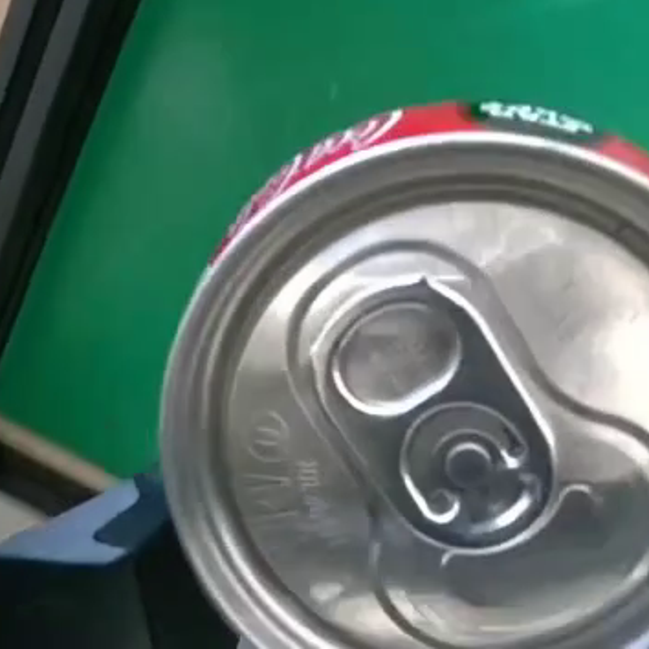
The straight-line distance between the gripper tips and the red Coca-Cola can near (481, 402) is 4.9 cm.
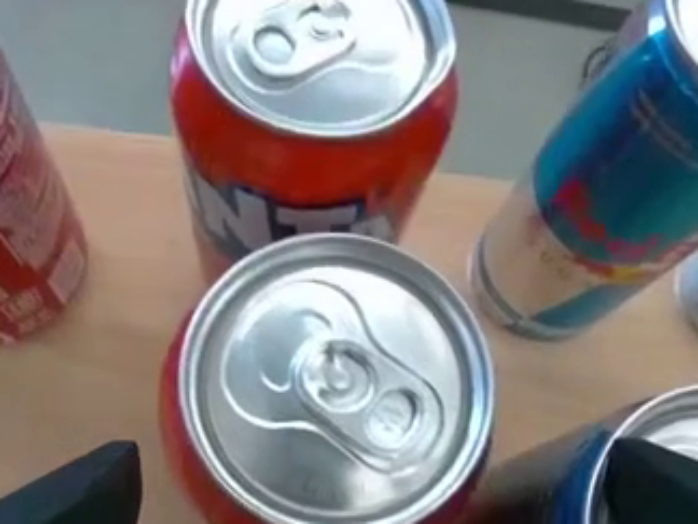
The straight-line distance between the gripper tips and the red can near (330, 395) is 1.9 cm.
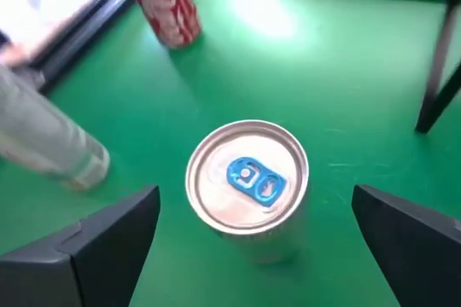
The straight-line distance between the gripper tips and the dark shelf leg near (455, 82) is 17.6 cm.
